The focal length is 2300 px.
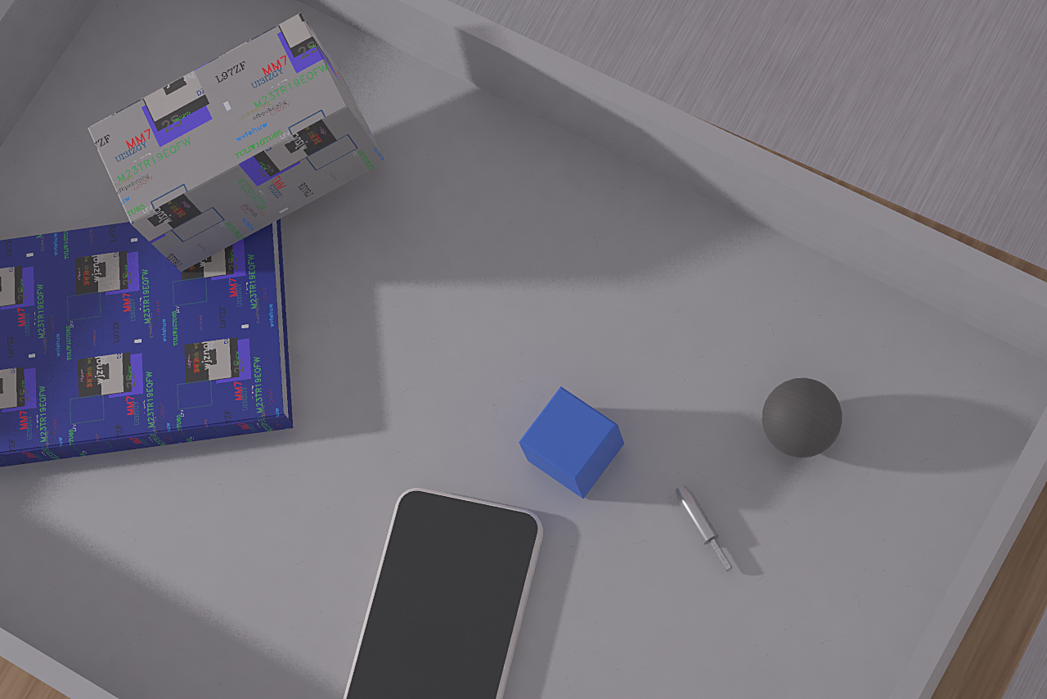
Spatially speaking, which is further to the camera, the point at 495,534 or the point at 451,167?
the point at 451,167

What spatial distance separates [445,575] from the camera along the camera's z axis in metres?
1.16

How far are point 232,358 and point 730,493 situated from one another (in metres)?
0.27

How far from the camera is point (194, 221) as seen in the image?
3.859ft

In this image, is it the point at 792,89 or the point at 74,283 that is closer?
the point at 74,283

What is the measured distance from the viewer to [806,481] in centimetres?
115.6

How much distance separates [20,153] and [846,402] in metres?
0.48

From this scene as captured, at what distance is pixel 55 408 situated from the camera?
1204mm

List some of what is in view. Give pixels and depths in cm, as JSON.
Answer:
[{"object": "box", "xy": [236, 144], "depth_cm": 115.0}, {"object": "ball", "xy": [802, 417], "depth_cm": 112.7}]

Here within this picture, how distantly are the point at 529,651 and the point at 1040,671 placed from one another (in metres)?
0.86

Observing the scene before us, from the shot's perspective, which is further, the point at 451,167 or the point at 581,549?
the point at 451,167

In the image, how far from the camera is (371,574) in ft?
3.85

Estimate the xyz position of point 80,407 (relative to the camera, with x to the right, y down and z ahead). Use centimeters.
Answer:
(-23.1, 3.0, 120.2)

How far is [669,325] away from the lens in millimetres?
1194

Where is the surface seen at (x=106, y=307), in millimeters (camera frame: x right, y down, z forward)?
(-221, -22, 1219)

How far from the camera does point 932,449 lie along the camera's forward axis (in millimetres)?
1153

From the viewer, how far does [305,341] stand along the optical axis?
1.22 metres

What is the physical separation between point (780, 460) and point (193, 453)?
12.06 inches
